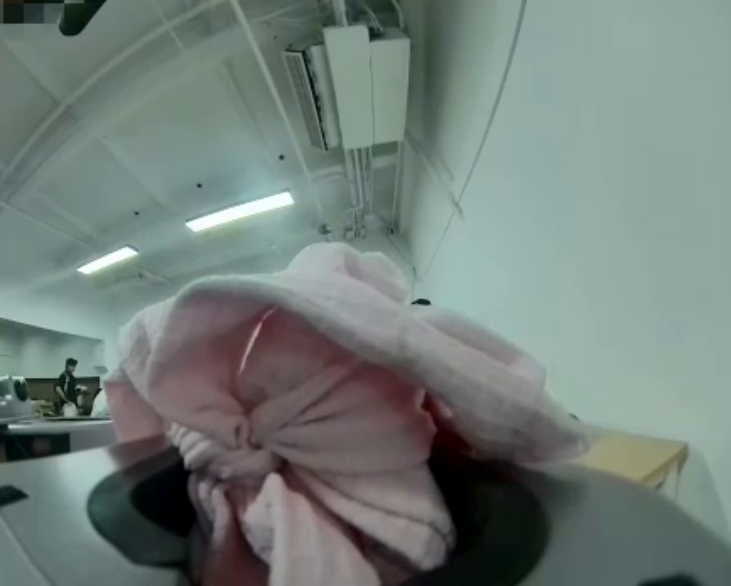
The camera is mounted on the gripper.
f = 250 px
- the surface at x=517, y=314 z-depth: 1.4 m
- closer: the surface at x=233, y=179 or the surface at x=389, y=86: the surface at x=389, y=86
- the surface at x=355, y=154 depth from viewpoint: 2.5 m
- greater camera distance (the surface at x=321, y=63, the surface at x=390, y=213): the surface at x=390, y=213
- the surface at x=134, y=198 camera distance: 2.3 m
